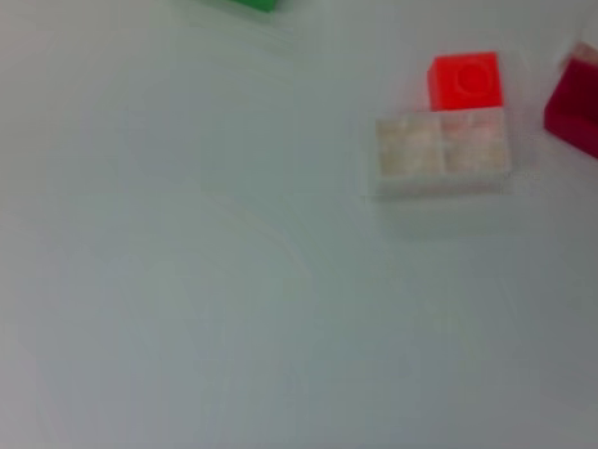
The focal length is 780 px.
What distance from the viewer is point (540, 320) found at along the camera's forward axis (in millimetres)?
194

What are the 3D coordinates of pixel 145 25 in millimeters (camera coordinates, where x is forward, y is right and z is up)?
(204, -39, 51)

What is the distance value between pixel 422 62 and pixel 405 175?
0.035 metres

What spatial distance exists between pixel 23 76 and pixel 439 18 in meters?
0.108

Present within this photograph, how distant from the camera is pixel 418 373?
7.47 inches

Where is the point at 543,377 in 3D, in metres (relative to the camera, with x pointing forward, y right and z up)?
(0.191, 0.060, -0.038)

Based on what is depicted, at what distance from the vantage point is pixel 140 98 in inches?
7.88

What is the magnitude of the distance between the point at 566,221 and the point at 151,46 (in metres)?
0.115

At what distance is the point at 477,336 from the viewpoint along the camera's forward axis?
0.192 m

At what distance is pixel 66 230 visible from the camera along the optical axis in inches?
7.58

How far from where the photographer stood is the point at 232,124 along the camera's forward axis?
0.657ft

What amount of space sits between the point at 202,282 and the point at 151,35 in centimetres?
6.6

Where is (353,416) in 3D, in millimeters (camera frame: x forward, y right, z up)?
(187, 13, -46)

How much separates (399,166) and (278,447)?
7.4cm

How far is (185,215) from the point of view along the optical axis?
0.195 m

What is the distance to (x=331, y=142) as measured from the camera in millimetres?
201

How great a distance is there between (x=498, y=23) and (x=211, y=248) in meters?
0.096

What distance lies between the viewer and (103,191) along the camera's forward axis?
0.195 meters
